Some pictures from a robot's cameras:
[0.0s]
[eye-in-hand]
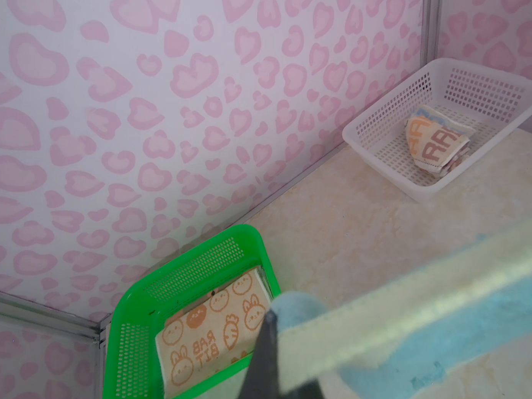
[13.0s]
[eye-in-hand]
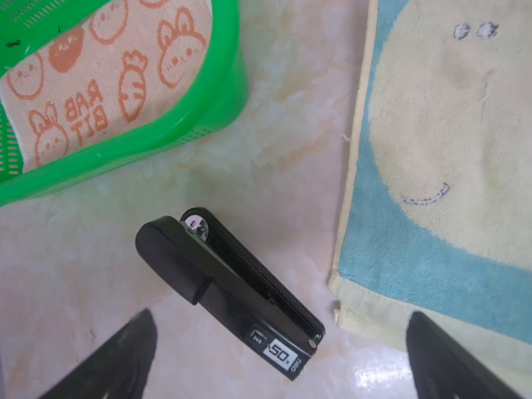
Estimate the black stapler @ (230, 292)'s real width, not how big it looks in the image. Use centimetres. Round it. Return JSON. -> {"value_cm": 5}
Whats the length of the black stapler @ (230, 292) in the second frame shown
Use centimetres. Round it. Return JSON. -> {"value_cm": 14}
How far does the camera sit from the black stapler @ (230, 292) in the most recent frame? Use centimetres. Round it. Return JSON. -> {"value_cm": 17}
